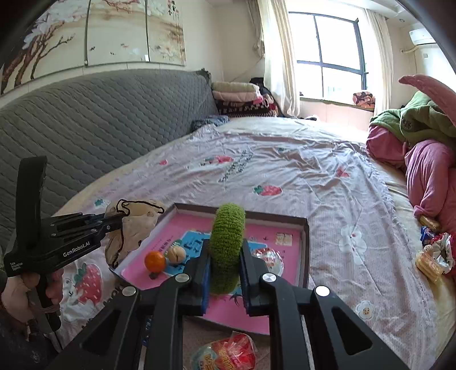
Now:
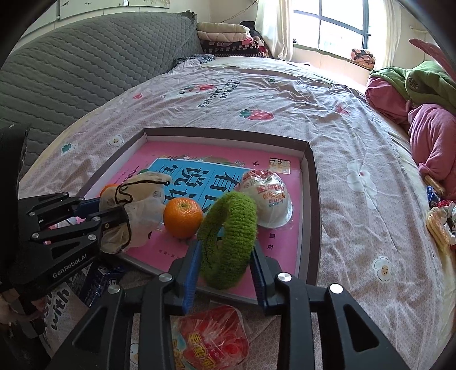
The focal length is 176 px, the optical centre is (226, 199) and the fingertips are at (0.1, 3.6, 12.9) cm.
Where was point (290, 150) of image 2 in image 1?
[293, 225]
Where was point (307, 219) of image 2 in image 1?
[301, 280]
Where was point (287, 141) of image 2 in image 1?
[290, 219]
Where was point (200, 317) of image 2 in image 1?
[226, 340]
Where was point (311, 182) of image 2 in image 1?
[306, 251]
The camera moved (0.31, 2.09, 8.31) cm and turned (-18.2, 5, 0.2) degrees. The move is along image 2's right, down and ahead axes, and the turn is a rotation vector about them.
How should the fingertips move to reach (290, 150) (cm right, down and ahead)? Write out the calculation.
Same point in image 1: (293, 225)
Lens distortion: too large to triangulate
Depth by eye ≈ 24.6 cm
Right of the camera ≈ 9.8 cm
Down from the camera ≈ -7.3 cm
From the fingertips = (right, down, depth) − fingertips = (9.8, -7.3, 24.6) − (0.1, 3.6, 12.9) = (9.7, -10.9, 11.7) cm
Would the fingertips close on that exact spot? no
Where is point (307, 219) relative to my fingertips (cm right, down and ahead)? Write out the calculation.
Same point in image 1: (301, 280)
Lens distortion: too large to triangulate
Depth by eye ≈ 16.7 cm
Right of the camera ≈ 8.4 cm
Down from the camera ≈ 2.1 cm
From the fingertips = (right, down, depth) − fingertips = (8.4, 2.1, 16.7) − (0.1, 3.6, 12.9) = (8.3, -1.5, 3.8) cm
Would the fingertips close on that exact spot? no
